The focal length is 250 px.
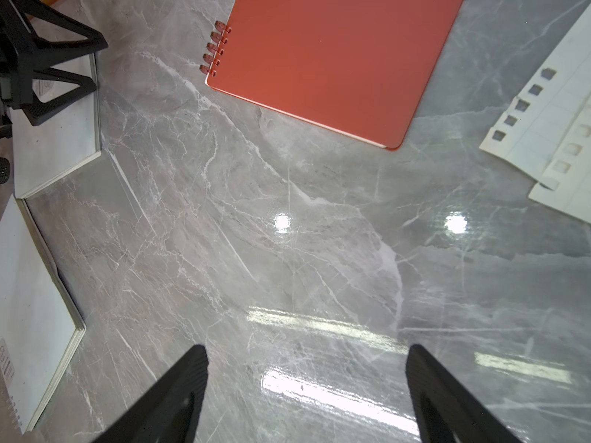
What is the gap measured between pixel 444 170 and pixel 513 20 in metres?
0.089

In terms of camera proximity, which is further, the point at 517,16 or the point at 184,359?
the point at 517,16

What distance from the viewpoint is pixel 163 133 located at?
0.271 meters

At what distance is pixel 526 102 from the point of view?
133 millimetres

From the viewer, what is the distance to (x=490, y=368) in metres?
0.136

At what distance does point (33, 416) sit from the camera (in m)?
0.341

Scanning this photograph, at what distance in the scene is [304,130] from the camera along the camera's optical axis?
196 millimetres

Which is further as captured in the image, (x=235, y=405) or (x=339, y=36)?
(x=235, y=405)

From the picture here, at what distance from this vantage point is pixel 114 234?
0.300 meters

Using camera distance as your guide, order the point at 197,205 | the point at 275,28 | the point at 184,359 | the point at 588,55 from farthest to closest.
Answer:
the point at 197,205 > the point at 275,28 > the point at 588,55 > the point at 184,359

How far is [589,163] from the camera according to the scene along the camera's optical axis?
12.0 centimetres

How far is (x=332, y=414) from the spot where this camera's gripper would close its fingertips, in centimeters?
11.3

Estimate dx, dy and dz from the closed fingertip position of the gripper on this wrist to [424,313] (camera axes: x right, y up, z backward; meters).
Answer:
(0.076, -0.005, -0.057)

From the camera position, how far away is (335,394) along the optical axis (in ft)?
0.575

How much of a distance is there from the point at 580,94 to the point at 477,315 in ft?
0.406

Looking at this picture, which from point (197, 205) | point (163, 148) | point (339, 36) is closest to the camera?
point (339, 36)

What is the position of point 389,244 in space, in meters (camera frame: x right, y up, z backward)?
(0.063, -0.014, -0.164)

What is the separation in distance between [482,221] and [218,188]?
0.672 ft

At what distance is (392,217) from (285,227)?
8.1 cm

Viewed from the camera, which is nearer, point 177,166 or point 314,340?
point 314,340

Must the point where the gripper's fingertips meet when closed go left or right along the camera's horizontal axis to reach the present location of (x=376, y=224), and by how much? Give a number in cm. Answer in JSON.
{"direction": "right", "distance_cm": 5.1}

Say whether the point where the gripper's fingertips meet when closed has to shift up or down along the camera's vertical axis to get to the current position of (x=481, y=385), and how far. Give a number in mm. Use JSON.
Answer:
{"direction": "down", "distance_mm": 38}

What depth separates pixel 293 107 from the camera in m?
0.198

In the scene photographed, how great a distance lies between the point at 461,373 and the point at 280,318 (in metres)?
0.123

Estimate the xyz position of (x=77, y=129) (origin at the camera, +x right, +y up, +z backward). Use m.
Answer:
(-0.295, 0.117, -0.350)

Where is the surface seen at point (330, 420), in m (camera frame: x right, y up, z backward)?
(0.025, -0.130, -0.176)

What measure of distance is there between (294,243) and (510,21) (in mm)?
189
